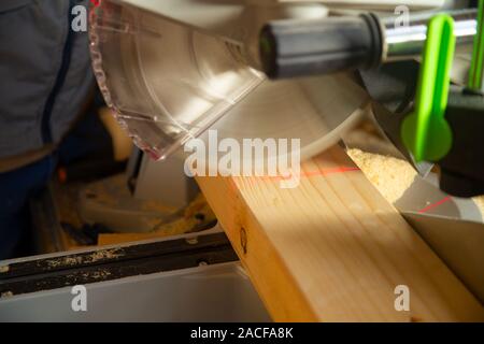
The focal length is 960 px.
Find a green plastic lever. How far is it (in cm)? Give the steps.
Position in the image: (432, 95)
Opposite edges: (422, 160), (443, 14)
Size in the image = √((443 - 422)² + (160 - 14)²) = 148 px
Actual size ≈ 7.5 cm
Depth = focal length × actual size / size in the image = 960 × 7.5 / 148 = 48.6 cm
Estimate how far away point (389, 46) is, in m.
0.474
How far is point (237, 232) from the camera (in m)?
0.595
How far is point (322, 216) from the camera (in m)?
0.569
